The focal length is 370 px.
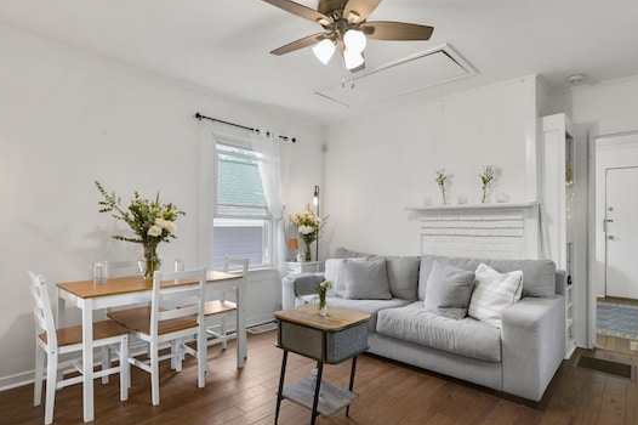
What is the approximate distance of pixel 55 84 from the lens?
3183mm

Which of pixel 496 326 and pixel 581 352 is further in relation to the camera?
pixel 581 352

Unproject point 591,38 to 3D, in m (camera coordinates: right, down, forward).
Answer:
(2.05, -1.30, 2.75)

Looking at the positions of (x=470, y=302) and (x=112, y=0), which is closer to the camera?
(x=112, y=0)

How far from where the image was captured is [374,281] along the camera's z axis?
3.76 meters

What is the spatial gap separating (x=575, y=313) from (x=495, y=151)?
184 cm

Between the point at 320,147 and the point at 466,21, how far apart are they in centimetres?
292

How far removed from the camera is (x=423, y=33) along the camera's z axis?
7.36ft

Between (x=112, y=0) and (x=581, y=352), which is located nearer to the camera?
(x=112, y=0)

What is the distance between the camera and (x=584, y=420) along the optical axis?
2271 millimetres

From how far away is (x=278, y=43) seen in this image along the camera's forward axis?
9.92 feet

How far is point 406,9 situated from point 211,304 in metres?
2.89

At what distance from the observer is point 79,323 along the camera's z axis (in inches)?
129

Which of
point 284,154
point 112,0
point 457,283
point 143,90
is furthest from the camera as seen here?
point 284,154

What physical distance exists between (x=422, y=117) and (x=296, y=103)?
4.85 feet

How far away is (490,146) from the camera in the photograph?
374 cm

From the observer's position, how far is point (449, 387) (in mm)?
2774

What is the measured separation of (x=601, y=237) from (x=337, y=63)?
18.4ft

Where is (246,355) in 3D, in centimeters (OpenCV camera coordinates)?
(-67, 134, 349)

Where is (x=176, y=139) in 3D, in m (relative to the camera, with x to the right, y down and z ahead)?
(-1.42, -0.73, 3.87)

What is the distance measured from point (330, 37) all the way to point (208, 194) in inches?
90.6

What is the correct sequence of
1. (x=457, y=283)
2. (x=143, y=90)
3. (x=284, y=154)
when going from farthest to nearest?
(x=284, y=154) → (x=143, y=90) → (x=457, y=283)

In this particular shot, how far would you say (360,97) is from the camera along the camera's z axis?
4252 millimetres
